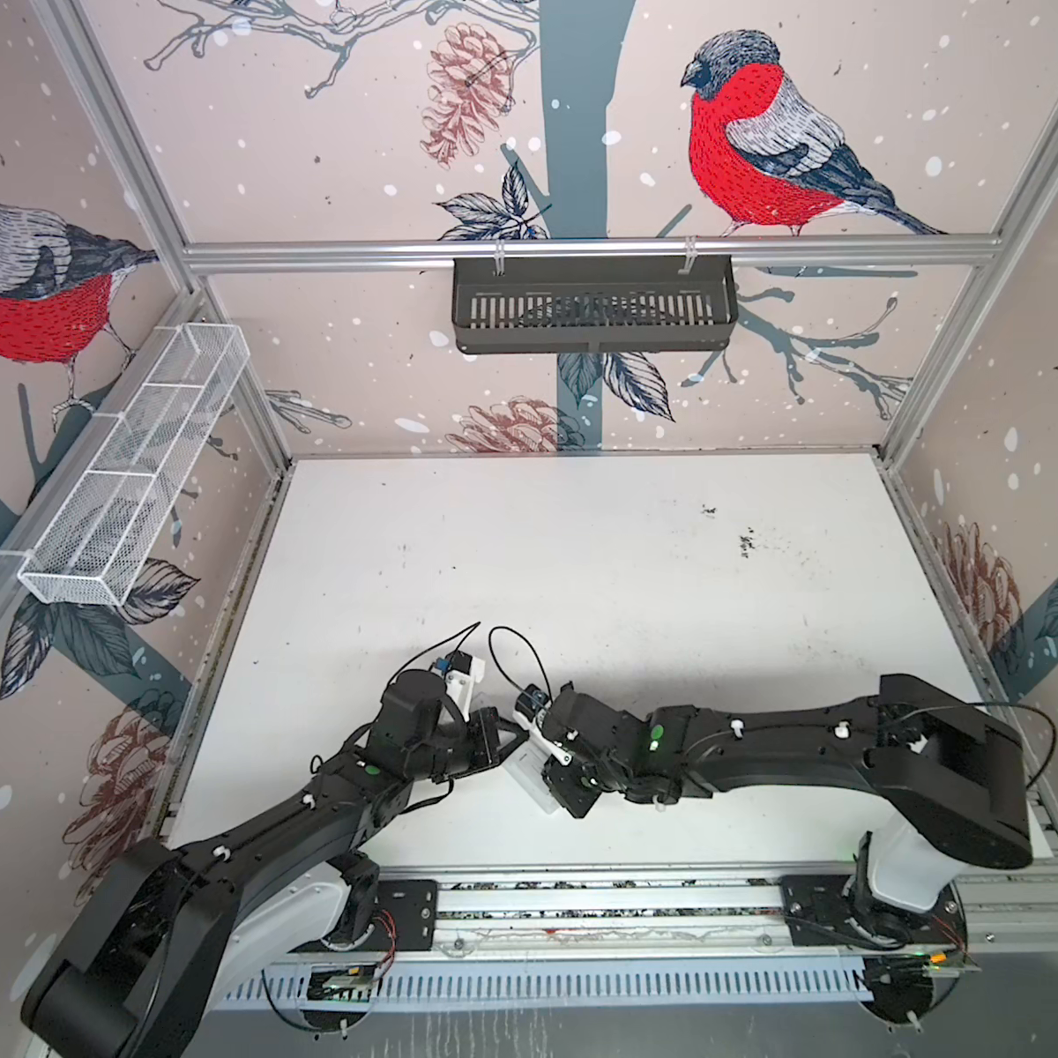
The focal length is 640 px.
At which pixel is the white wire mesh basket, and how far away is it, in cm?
(95, 540), 72.9 cm
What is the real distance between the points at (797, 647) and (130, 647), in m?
0.951
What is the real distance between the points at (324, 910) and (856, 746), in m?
0.508
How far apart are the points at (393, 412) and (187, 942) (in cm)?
94.8
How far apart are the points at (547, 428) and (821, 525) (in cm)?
53.4
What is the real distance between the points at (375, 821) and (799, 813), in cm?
52.6
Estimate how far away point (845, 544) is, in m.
1.101
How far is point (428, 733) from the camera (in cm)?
70.3
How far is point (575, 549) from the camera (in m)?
1.108
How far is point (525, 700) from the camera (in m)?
0.753
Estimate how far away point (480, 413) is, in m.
1.237
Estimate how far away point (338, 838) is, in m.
0.587
